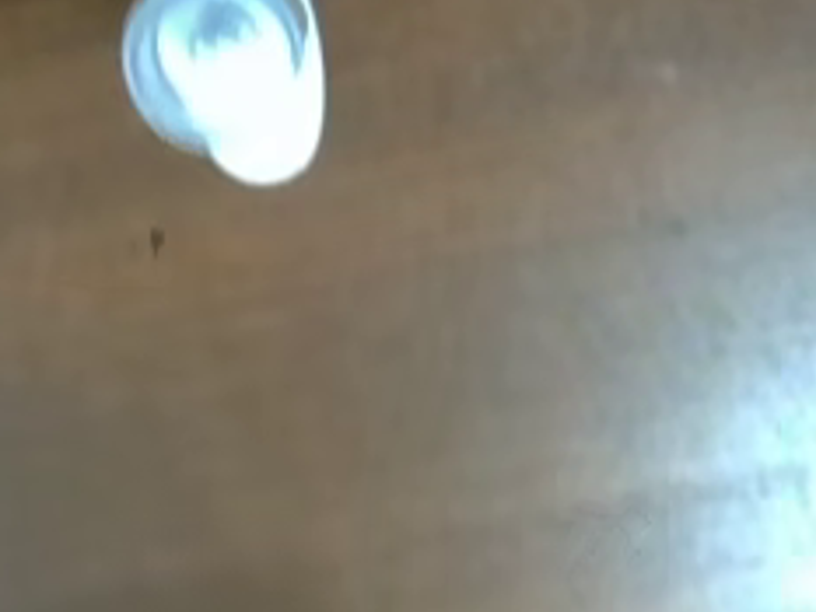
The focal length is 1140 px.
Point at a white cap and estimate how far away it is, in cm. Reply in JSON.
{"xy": [218, 40], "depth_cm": 18.5}
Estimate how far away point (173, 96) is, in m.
0.189
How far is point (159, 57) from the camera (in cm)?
18.6
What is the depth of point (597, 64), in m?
0.326
